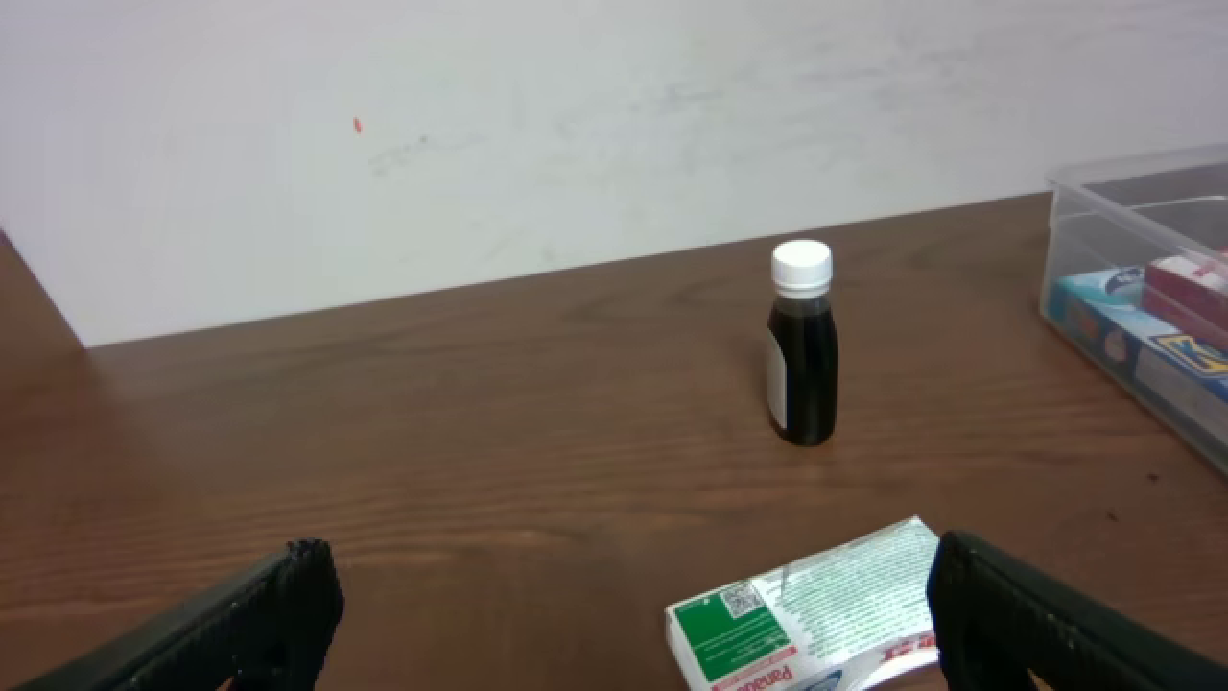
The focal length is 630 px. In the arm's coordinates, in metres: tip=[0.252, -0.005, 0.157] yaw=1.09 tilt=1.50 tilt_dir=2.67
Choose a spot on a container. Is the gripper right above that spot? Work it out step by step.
Container: pixel (1136, 265)
Where the gripper would land: below the image
Error right in the image: about 0.271 m
Error up in the image: about 0.246 m
Image right, in the arm's axes = (cos(yaw), sin(yaw)) = (cos(1.09), sin(1.09)) = (0.462, 0.887)
Image up, in the arm's axes = (-sin(yaw), cos(yaw)) = (-0.887, 0.462)
Move = error right * image right + error up * image up = 0.271 * (0.462, 0.887) + 0.246 * (-0.887, 0.462) = (-0.093, 0.354) m
Target = tip + move = (0.252, -0.005) + (-0.093, 0.354) = (0.159, 0.349) m
Length of the move = sqrt((-0.093)^2 + 0.354^2) = 0.366 m
Lined up (within 0.02 m)? 0.366 >= 0.02, so no
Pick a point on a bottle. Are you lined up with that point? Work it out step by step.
Bottle: pixel (802, 352)
Where the gripper would land: below the image
Error right in the image: about 0.085 m
Error up in the image: about 0.218 m
Image right, in the arm's axes = (cos(yaw), sin(yaw)) = (cos(1.09), sin(1.09)) = (0.462, 0.887)
Image up, in the arm's axes = (-sin(yaw), cos(yaw)) = (-0.887, 0.462)
Move = error right * image right + error up * image up = 0.085 * (0.462, 0.887) + 0.218 * (-0.887, 0.462) = (-0.154, 0.176) m
Target = tip + move = (0.252, -0.005) + (-0.154, 0.176) = (0.098, 0.171) m
Length of the move = sqrt((-0.154)^2 + 0.176^2) = 0.234 m
Lined up (within 0.02 m)? 0.234 >= 0.02, so no
